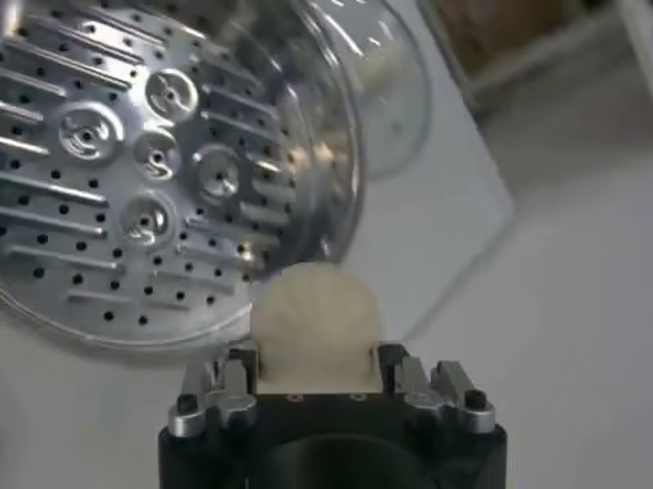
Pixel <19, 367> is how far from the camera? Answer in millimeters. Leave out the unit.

384

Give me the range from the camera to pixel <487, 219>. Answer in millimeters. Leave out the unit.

791

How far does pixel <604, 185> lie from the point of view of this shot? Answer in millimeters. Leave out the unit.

745

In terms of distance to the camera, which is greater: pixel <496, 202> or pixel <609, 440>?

pixel <496, 202>

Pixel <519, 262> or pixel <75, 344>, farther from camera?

pixel <519, 262>

